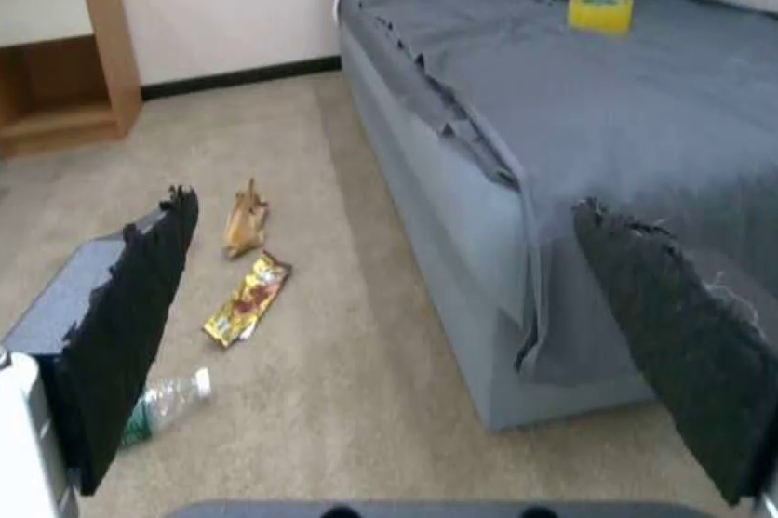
[request] How far into the scene is the bottle, counting from the camera? Answer in inches.
[reply] 27 inches.
[request] For my lab report, what is the width of the gold wrapper @ (251, 298)? Answer in inches.
[reply] 3 inches.
[request] how long is the thing, the gold wrapper @ (251, 298)
Answer in inches.
[reply] 8 inches.
[request] Now find how far the bottle @ (165, 401) is from the gold wrapper @ (251, 298). Answer in inches.
[reply] 9 inches.
[request] please estimate depth for the gold wrapper @ (251, 298)
Answer in inches.
[reply] 35 inches.
